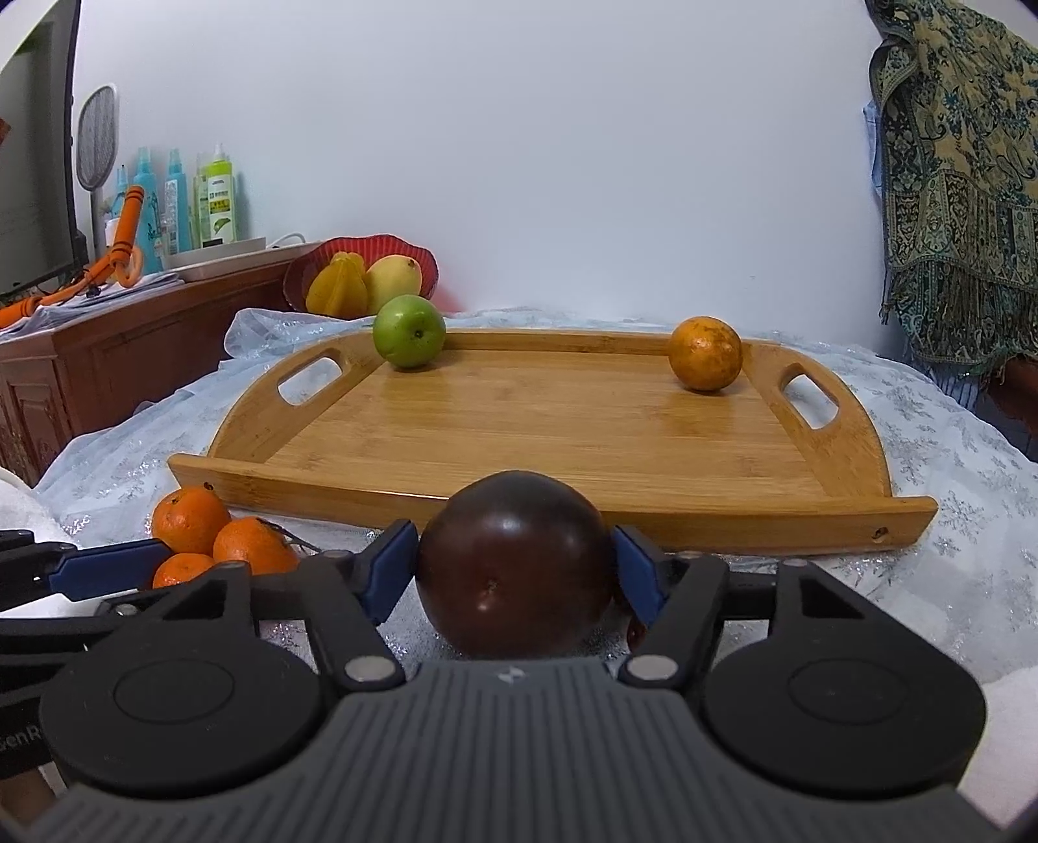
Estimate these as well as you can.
- If we keep only the pixel columns to the right of the green apple's center, is the orange near (705,354)'s center kept?
= yes
- For the shortest reach from an image edge to the orange near (705,354), should the arm enter from the right or left edge?
= right
